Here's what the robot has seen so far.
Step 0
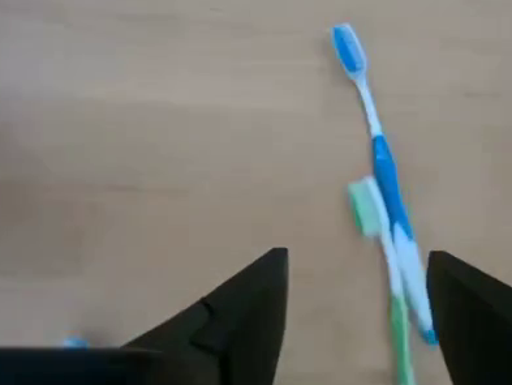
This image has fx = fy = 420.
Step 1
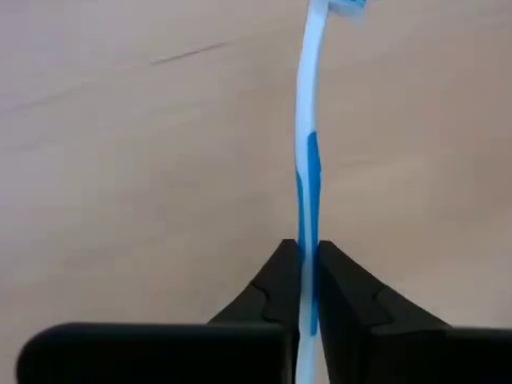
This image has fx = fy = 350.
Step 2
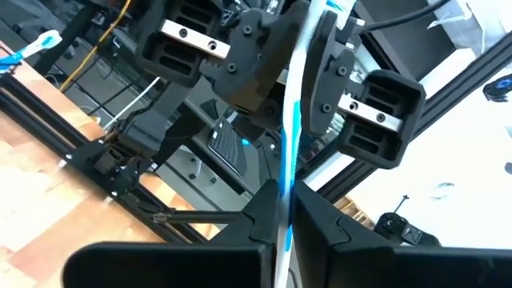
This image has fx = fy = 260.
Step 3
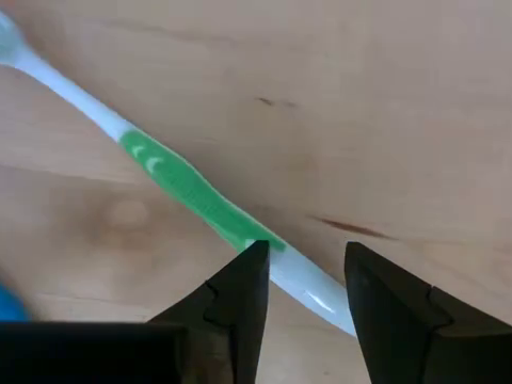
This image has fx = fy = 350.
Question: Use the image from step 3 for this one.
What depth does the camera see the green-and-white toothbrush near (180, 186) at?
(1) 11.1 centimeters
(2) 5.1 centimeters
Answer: (1) 11.1 centimeters

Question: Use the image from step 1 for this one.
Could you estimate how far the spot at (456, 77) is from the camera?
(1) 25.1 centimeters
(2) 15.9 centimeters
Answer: (2) 15.9 centimeters

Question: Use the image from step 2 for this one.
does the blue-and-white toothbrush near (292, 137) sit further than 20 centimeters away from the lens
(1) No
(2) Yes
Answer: (1) No

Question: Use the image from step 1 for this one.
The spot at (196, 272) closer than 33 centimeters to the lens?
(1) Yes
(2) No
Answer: (1) Yes

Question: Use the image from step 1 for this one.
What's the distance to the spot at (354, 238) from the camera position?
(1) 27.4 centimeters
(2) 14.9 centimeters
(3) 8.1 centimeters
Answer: (2) 14.9 centimeters

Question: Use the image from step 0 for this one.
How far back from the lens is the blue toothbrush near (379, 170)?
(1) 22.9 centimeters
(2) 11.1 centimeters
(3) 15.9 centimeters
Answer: (1) 22.9 centimeters

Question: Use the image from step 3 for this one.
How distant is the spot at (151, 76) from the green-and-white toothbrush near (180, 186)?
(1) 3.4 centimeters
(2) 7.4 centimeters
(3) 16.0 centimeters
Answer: (1) 3.4 centimeters

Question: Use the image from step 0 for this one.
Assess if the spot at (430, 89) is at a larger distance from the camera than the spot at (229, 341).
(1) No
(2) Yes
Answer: (2) Yes

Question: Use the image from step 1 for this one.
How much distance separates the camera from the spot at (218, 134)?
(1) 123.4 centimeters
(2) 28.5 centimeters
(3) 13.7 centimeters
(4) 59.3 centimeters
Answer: (3) 13.7 centimeters

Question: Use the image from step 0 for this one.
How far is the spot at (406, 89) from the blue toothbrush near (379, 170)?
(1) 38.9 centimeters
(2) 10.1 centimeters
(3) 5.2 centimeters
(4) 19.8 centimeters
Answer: (3) 5.2 centimeters

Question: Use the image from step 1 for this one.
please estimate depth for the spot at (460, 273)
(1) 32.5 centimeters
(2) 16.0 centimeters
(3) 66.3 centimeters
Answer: (2) 16.0 centimeters

